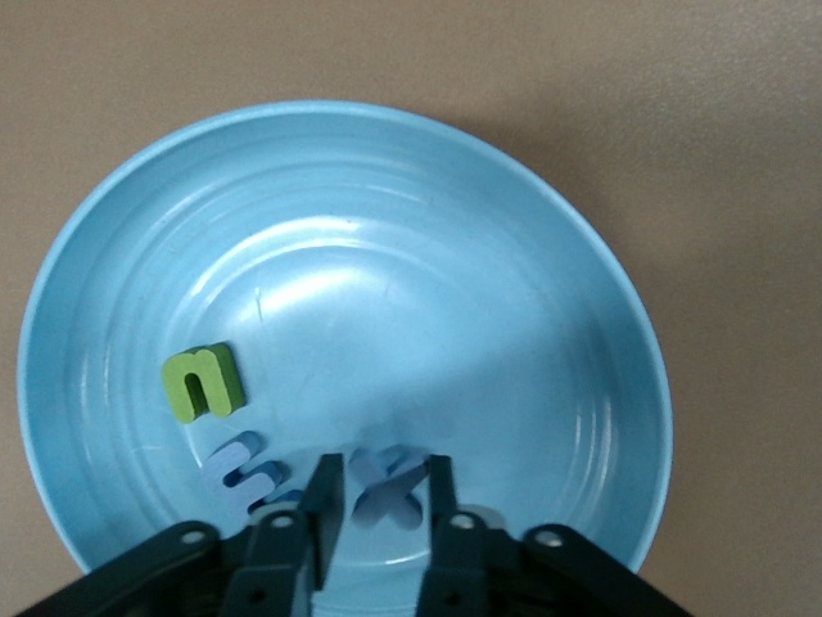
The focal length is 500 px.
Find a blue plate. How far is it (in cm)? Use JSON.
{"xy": [387, 219], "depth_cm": 15.2}
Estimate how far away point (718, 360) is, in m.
0.156
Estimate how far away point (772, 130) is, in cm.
14.0
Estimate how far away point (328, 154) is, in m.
0.142
